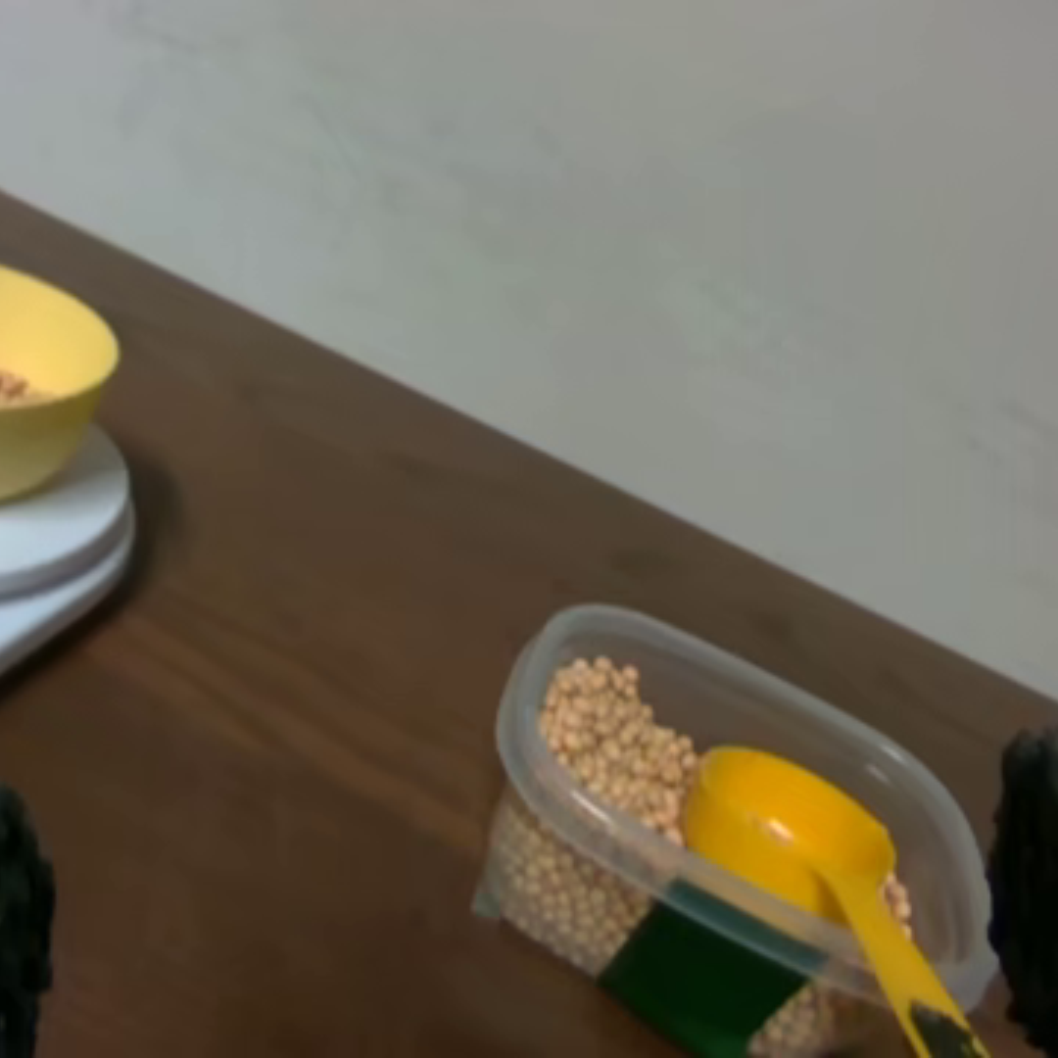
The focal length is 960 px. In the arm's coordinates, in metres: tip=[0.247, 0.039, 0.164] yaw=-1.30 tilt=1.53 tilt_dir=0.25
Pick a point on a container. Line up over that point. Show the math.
Container: at (700, 974)
Going straight down, the gripper lands: below the image
Error right in the image ≈ 0.112 m
Error up in the image ≈ 0.111 m
Image right, in the arm's axes = (cos(yaw), sin(yaw)) = (cos(-1.30), sin(-1.30)) = (0.267, -0.964)
Image up, in the arm's axes = (-sin(yaw), cos(yaw)) = (0.964, 0.267)
Move = error right * image right + error up * image up = 0.112 * (0.267, -0.964) + 0.111 * (0.964, 0.267) = (0.137, -0.078) m
Goal = tip + move = (0.247, 0.039) + (0.137, -0.078) = (0.384, -0.039) m
Distance to move = sqrt(0.137^2 + (-0.078)^2) = 0.158 m
Lined up before the move (within 0.02 m)? 0.158 >= 0.02, so no
